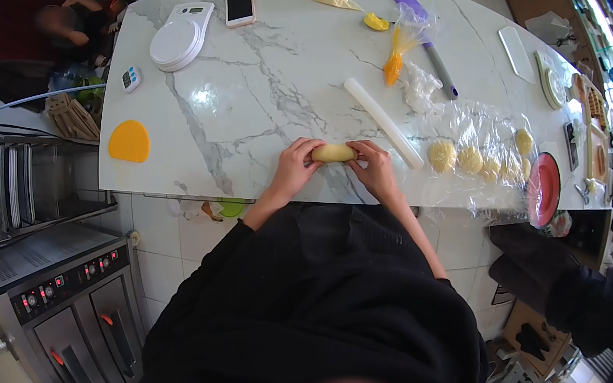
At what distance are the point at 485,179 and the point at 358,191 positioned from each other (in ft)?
0.98

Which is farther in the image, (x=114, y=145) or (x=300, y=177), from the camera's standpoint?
(x=114, y=145)

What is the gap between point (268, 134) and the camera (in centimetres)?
46.6

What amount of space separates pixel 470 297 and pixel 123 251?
2.44 meters

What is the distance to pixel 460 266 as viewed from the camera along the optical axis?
1357mm

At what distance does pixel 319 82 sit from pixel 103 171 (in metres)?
0.60

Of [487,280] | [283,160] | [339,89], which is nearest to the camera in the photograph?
[283,160]

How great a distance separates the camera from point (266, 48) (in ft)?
1.47

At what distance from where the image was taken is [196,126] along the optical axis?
47.0 centimetres

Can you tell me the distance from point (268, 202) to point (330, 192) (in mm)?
128

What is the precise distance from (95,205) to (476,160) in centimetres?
211.0

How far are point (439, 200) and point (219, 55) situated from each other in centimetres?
56.4

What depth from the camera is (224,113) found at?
0.47 metres

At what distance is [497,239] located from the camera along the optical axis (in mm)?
1205

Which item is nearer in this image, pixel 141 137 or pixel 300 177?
pixel 300 177

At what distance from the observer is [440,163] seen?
0.43 meters

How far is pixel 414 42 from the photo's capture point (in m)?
0.42

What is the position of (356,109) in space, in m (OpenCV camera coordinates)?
(0.101, -0.162, 0.458)

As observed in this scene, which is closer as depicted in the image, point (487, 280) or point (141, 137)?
point (141, 137)

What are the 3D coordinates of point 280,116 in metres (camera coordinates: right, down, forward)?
(-0.050, -0.149, 0.465)

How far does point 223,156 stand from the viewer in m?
0.47

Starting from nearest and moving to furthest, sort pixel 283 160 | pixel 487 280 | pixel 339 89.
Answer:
pixel 283 160 < pixel 339 89 < pixel 487 280

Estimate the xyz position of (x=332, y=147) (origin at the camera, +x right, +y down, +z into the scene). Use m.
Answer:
(0.047, -0.080, 0.438)
